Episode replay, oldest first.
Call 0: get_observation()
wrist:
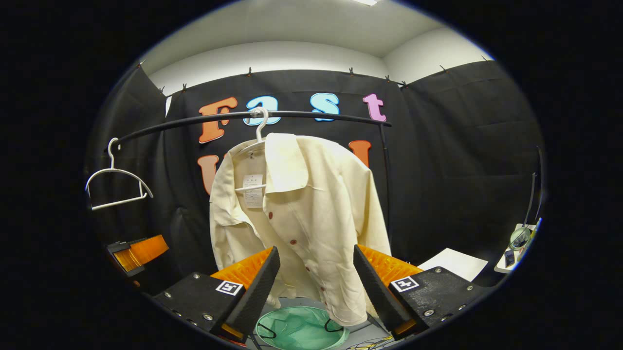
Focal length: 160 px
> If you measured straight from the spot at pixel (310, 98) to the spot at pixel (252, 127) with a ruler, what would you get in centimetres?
It comes to 43.6cm.
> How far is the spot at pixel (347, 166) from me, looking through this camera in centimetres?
Estimated at 24.1cm.
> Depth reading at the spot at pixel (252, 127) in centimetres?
Its depth is about 88.7cm.
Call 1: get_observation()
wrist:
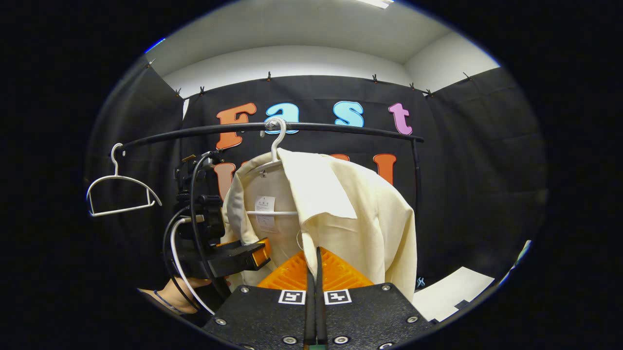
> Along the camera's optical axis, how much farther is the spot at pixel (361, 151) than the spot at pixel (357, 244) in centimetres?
Roughly 71.2cm.
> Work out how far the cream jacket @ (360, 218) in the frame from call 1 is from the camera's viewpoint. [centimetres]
About 17.8cm.
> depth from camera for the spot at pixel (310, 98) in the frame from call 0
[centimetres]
Its depth is about 90.5cm.
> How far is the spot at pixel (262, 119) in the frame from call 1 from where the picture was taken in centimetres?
Close to 86.5cm.
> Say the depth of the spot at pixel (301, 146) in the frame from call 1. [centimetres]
Close to 87.4cm.
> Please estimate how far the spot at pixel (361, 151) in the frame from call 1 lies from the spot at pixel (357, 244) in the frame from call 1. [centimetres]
It's about 80.0cm.
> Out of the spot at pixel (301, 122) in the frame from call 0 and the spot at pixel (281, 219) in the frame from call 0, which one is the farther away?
The spot at pixel (301, 122) in the frame from call 0 is deeper.
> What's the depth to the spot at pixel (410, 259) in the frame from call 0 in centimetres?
110.7cm from the camera.
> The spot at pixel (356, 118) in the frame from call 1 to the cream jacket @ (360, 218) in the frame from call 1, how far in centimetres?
approx 87.3cm
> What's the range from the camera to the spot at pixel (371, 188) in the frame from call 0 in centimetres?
Estimated at 24.1cm.
